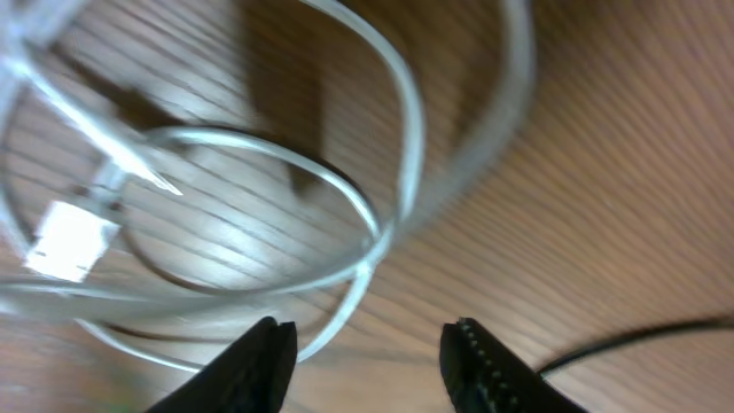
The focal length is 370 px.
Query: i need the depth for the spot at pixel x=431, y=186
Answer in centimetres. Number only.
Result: 11.9
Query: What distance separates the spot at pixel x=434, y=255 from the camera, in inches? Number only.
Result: 5.3
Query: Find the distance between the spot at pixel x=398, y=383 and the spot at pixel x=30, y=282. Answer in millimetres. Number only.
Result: 146
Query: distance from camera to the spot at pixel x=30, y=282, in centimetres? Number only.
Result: 11.2
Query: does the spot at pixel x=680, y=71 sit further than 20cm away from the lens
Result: No
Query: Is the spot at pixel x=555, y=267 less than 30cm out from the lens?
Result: Yes
